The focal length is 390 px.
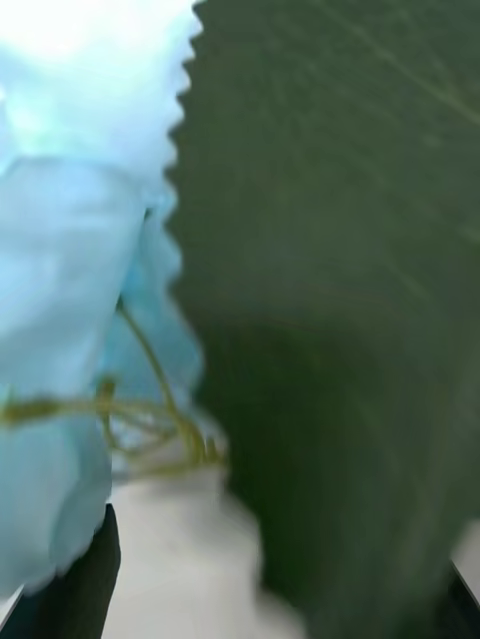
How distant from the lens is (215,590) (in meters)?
0.138

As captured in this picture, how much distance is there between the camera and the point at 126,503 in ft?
0.458

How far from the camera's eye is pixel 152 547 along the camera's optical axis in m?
0.140

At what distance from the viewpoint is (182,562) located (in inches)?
5.47

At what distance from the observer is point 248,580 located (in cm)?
13.5

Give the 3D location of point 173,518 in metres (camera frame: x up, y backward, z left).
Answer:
(-0.070, -0.138, 0.022)

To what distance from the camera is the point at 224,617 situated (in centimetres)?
13.9

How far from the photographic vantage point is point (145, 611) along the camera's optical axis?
145 millimetres

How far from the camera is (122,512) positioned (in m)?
0.140

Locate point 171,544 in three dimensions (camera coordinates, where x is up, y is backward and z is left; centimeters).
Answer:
(-8.0, -13.9, 2.3)

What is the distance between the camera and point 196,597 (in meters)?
0.140
